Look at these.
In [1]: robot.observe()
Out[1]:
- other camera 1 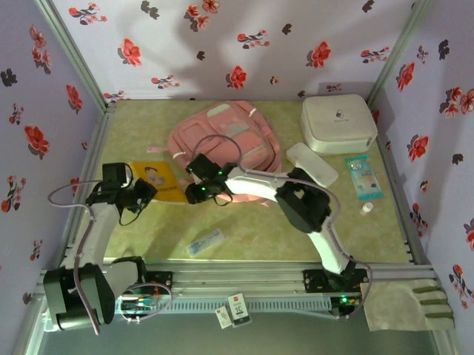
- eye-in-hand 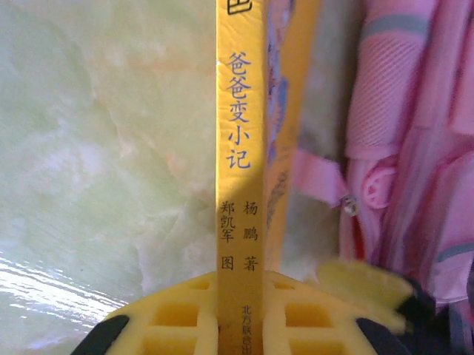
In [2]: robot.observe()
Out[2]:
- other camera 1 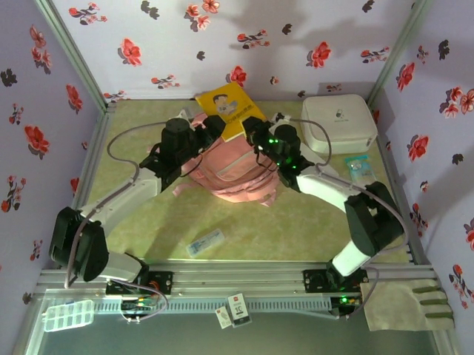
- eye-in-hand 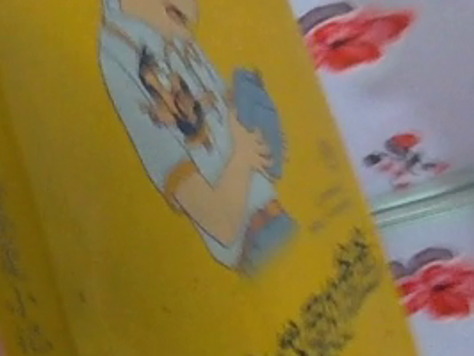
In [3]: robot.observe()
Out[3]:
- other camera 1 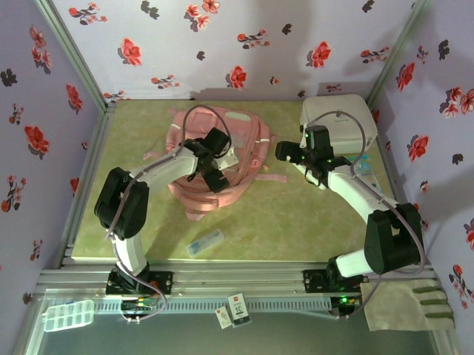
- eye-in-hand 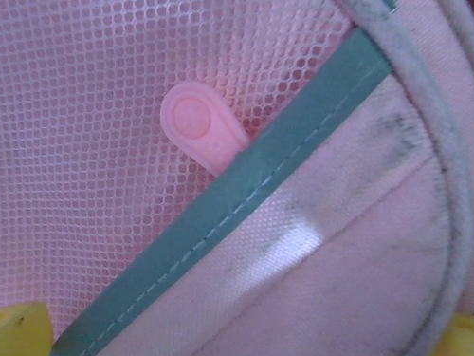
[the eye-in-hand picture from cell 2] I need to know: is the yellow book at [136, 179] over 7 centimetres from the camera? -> Yes
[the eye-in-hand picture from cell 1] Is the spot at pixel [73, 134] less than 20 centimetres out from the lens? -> Yes
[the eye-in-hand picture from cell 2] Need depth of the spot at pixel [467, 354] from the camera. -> 73.6 centimetres
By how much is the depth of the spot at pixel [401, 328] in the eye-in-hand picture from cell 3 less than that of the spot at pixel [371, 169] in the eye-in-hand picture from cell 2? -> 70.0 centimetres
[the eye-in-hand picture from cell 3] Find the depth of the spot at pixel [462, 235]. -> 8.2 centimetres
